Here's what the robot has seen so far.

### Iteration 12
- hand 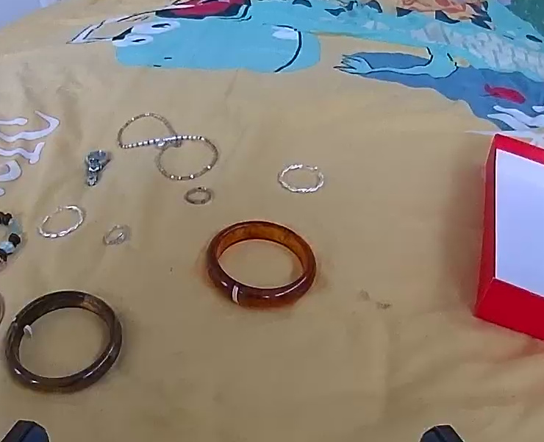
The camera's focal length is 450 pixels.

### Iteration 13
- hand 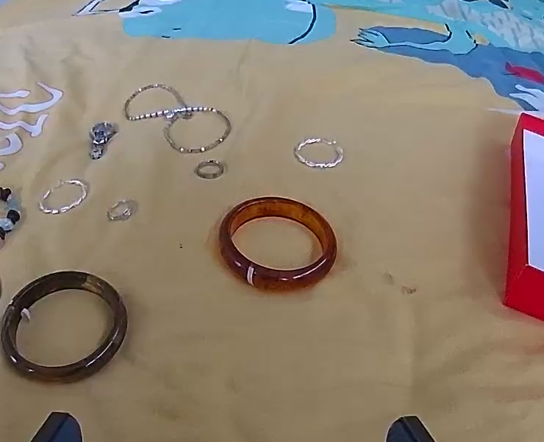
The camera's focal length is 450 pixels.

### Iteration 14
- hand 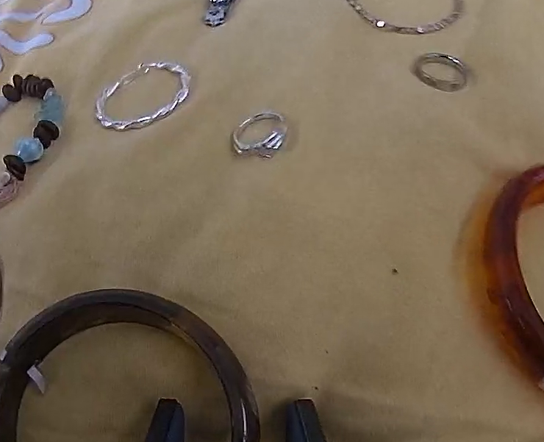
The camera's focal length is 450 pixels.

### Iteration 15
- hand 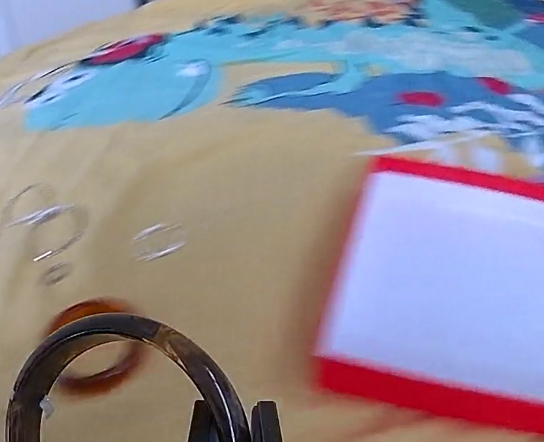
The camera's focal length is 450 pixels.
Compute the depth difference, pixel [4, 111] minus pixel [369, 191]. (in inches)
Relative to the camera, pixel [4, 111] is deeper than pixel [369, 191] by 12.6 inches.
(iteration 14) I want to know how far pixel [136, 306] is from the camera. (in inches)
Looking through the camera, pixel [136, 306] is about 4.5 inches away.
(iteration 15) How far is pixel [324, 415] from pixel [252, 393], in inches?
A string stretched from pixel [324, 415] to pixel [252, 393] would measure 1.7 inches.
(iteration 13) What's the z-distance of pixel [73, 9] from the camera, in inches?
The z-distance from the camera to pixel [73, 9] is 29.7 inches.
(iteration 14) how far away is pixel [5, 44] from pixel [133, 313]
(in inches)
The straight-line distance between pixel [133, 313] and pixel [5, 44] is 8.1 inches.
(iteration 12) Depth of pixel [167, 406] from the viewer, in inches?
The range from the camera to pixel [167, 406] is 8.9 inches.
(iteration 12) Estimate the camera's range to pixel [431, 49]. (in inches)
Pixel [431, 49] sits 26.9 inches from the camera.
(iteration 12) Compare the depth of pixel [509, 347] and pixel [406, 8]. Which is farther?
Of pixel [509, 347] and pixel [406, 8], the one farther from the camera is pixel [406, 8].
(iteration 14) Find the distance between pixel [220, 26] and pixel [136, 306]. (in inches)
Going straight from pixel [220, 26] to pixel [136, 306] covers 5.5 inches.
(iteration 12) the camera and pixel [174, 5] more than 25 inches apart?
yes
